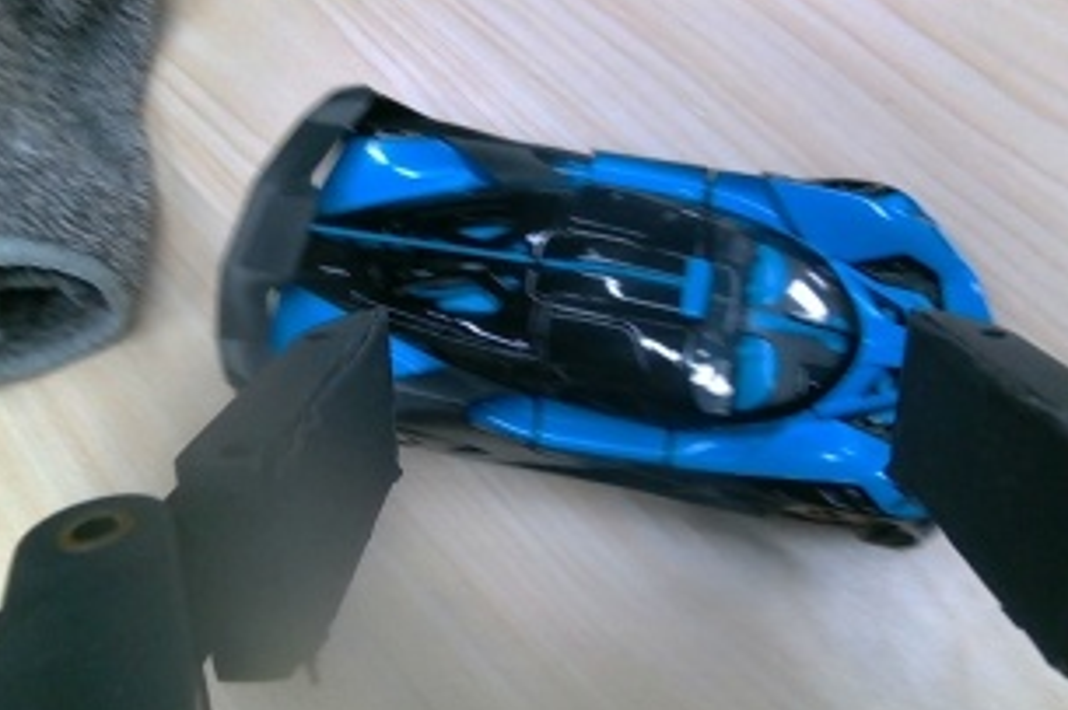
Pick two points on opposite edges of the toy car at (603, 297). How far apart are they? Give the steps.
Actual span ≈ 6.4 cm
Edges: (567, 470), (633, 159)
Span in the image = √((633 − 567)² + (470 − 159)²) = 318 px
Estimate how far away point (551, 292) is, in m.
0.137
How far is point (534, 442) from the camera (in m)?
0.139
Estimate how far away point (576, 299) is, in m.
0.136
